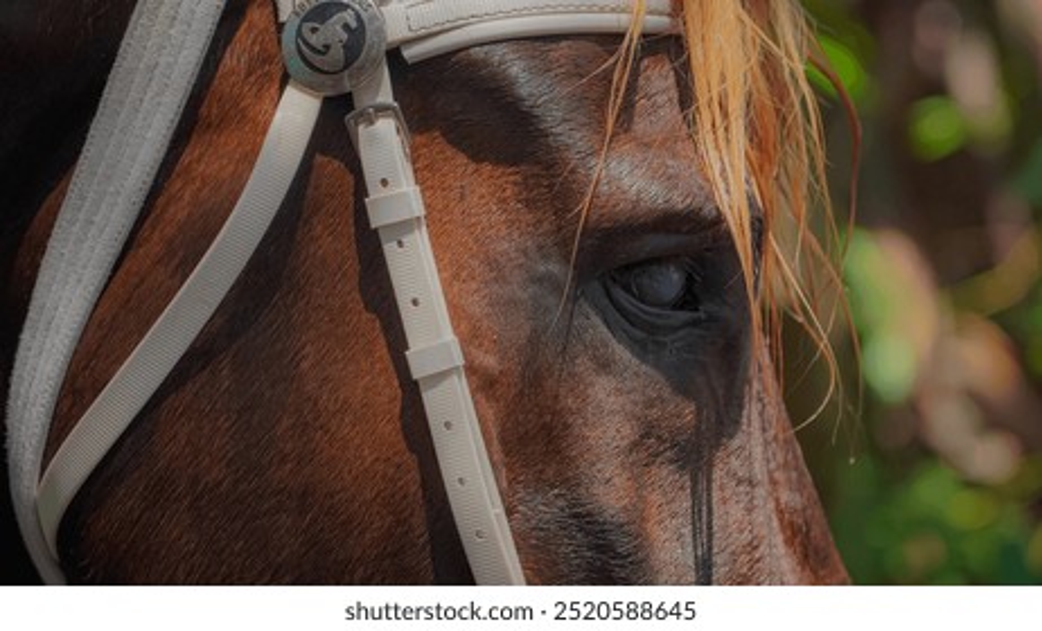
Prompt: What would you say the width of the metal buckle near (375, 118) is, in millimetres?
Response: Approx. 32 mm.

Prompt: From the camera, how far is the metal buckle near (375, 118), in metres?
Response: Approx. 1.258 m.

